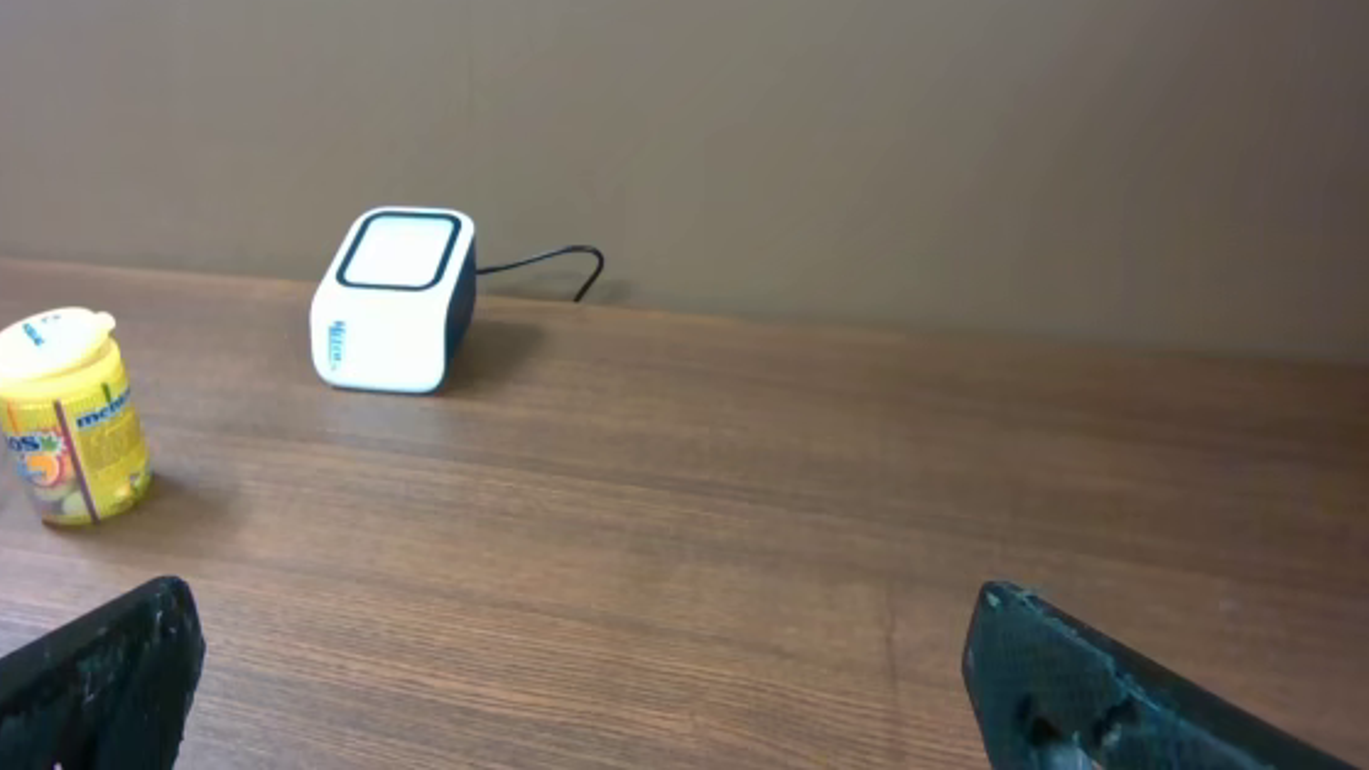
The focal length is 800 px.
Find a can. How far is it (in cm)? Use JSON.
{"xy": [55, 376], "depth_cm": 36.2}
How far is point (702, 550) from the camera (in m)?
0.39
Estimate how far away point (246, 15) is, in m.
0.62
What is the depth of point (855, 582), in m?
0.37
